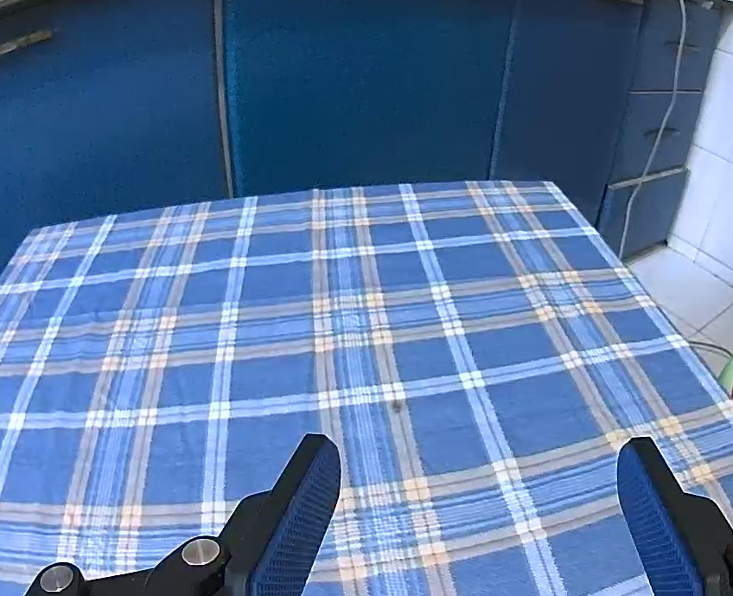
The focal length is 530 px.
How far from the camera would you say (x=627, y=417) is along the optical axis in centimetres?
27.7

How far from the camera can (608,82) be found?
0.953 meters

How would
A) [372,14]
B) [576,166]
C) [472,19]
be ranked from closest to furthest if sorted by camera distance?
[372,14], [472,19], [576,166]

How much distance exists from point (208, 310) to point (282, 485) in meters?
0.298

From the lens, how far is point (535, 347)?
33.1cm

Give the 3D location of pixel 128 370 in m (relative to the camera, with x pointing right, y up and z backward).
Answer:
(-0.162, -0.046, -0.331)

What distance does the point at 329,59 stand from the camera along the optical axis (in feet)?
2.202

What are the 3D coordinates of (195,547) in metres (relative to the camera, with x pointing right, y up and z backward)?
(-0.030, -0.040, -0.080)

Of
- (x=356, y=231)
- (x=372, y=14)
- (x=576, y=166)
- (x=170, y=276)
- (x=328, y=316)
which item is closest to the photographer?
(x=328, y=316)

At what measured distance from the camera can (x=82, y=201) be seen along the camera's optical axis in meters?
0.605

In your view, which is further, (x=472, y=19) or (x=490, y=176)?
(x=490, y=176)

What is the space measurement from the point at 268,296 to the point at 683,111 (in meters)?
1.259

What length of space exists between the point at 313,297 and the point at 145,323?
0.127 m

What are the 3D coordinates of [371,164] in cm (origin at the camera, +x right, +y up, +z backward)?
(0.3, 20.2, -80.0)

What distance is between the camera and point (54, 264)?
0.441m

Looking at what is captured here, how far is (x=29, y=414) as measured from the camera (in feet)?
0.983

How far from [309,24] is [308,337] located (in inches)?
18.50

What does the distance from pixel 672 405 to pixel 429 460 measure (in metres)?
0.154

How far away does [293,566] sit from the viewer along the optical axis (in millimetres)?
87

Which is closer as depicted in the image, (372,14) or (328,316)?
(328,316)

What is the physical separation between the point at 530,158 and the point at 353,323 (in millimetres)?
745

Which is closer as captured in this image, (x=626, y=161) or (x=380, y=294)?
(x=380, y=294)

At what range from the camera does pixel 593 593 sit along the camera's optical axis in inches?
7.76
